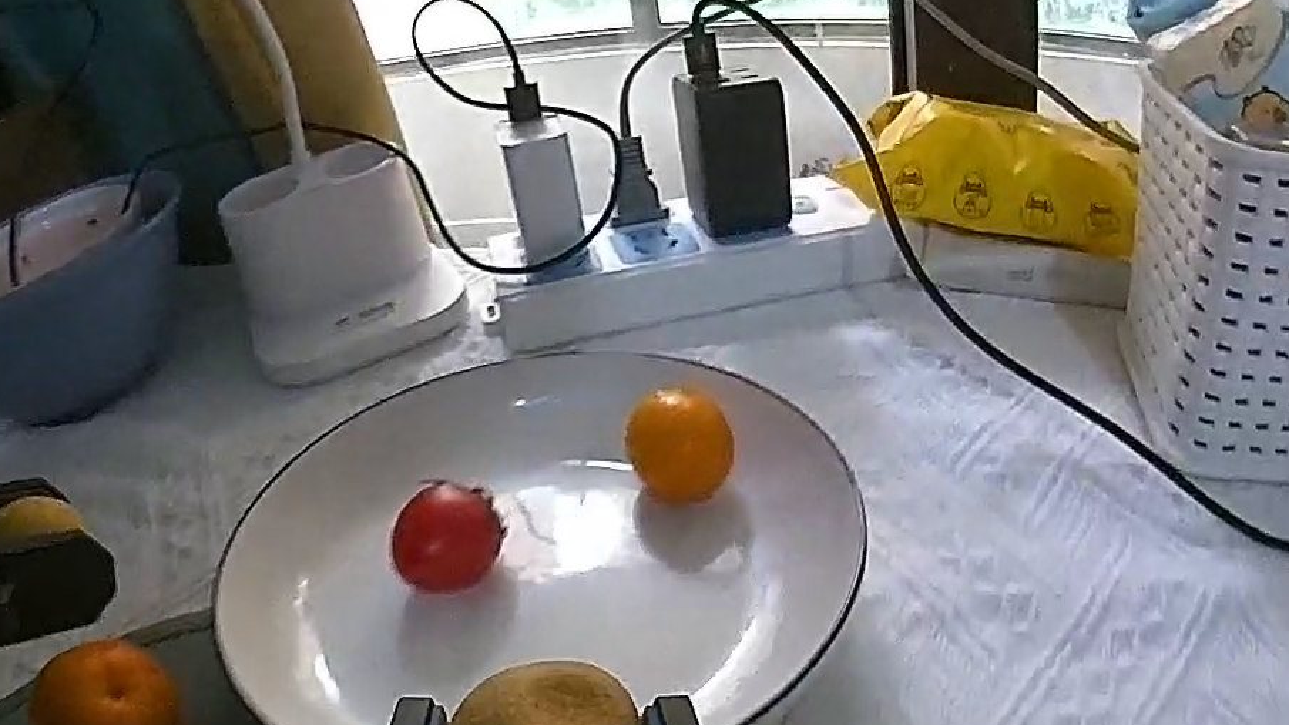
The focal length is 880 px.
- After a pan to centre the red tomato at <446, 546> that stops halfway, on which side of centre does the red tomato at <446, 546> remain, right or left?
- Left.
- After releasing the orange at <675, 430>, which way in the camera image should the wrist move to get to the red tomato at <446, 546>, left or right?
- Left.
